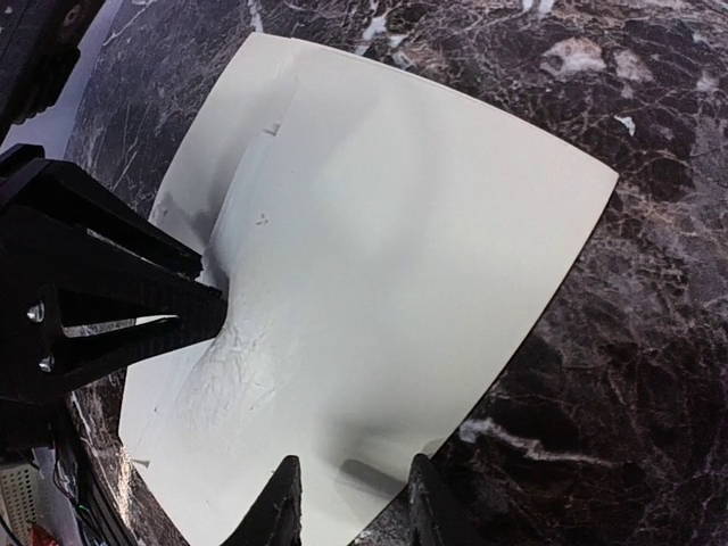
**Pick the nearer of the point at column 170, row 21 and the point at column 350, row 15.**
the point at column 350, row 15

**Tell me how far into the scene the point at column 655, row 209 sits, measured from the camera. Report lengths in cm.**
The camera is 6.7 centimetres from the point at column 655, row 209.

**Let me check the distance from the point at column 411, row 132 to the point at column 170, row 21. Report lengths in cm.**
They're about 23.4 centimetres apart.

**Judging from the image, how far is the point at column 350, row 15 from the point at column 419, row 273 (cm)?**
9.7 centimetres or so.

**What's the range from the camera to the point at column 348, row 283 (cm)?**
11.0 centimetres from the camera.

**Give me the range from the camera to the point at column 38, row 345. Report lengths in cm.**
I'd say 9.1 centimetres.

